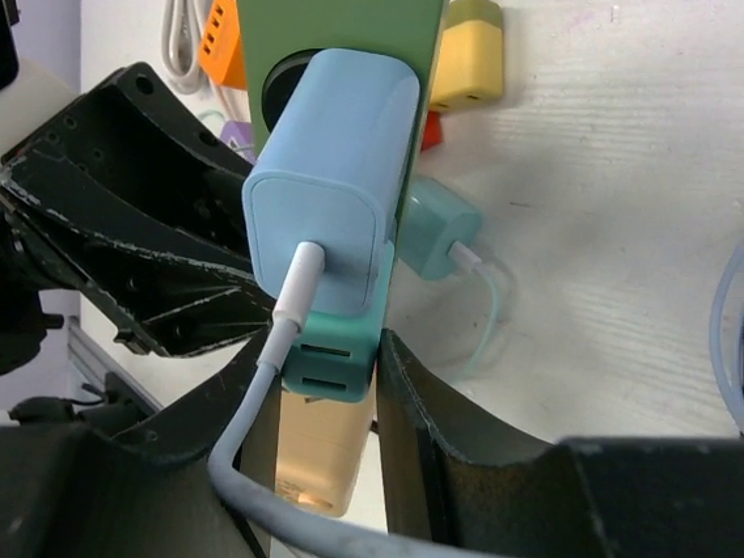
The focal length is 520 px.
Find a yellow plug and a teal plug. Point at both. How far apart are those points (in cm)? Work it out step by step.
Yellow plug: pixel (469, 71), depth ~ 23.8 cm
Teal plug: pixel (439, 219), depth ~ 25.6 cm
Gap in the image plane ~ 6.8 cm
Depth gap = 25.6 - 23.8 = 1.8 cm
Total distance = sqrt(gap in the image plane**2 + depth gap**2) = sqrt(6.8**2 + 1.8**2) = 7.0 cm
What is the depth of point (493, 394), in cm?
26.9
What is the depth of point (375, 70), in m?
0.118
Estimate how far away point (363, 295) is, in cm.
11.9
